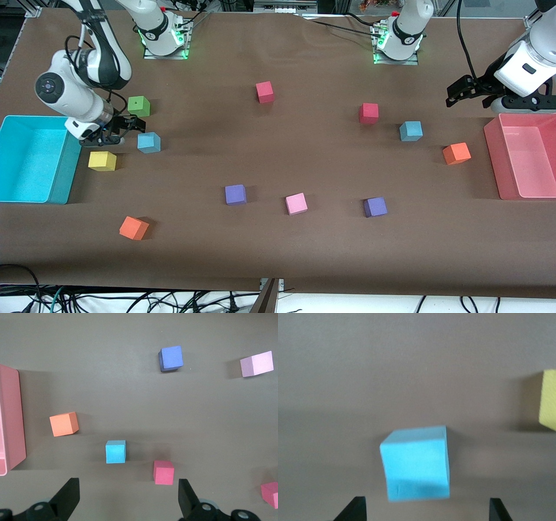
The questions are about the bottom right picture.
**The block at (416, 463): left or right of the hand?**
left

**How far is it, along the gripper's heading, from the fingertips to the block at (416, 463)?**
approximately 3.2 cm

